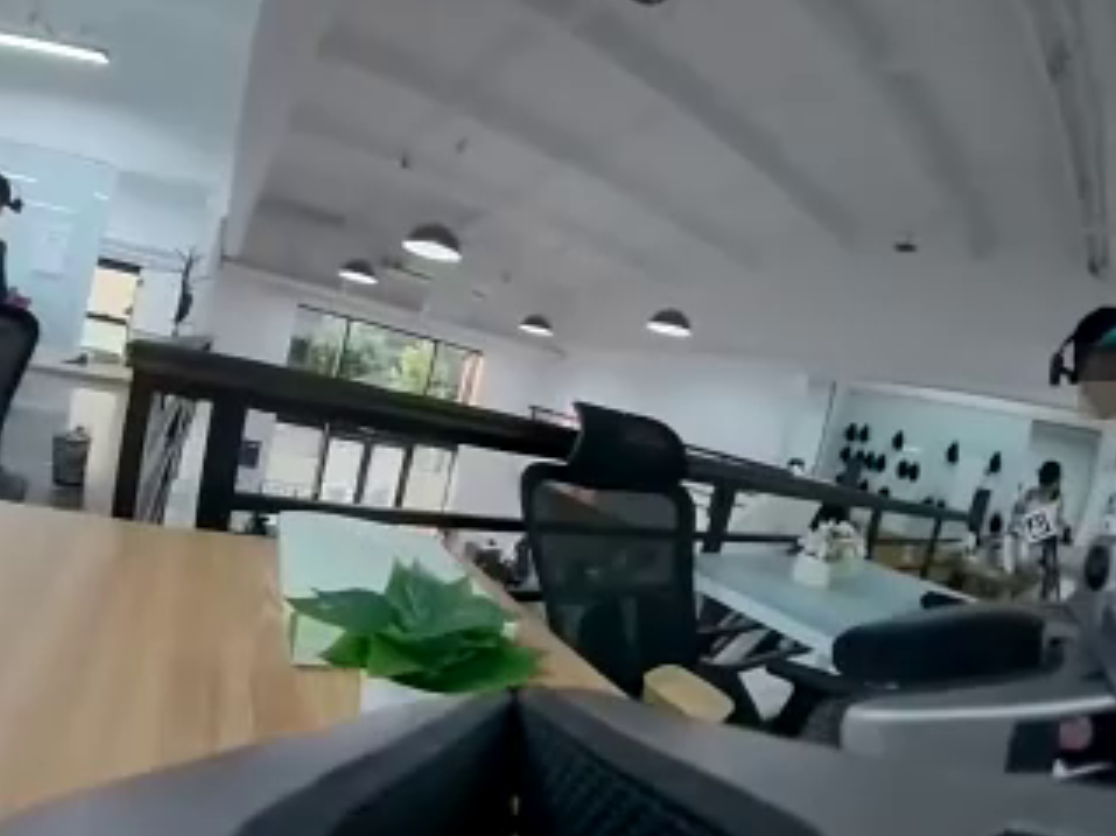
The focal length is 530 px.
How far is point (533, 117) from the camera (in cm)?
429.6
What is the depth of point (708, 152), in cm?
422.1
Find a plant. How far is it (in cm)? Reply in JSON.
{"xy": [425, 631], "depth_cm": 33.9}
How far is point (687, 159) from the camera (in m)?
4.420
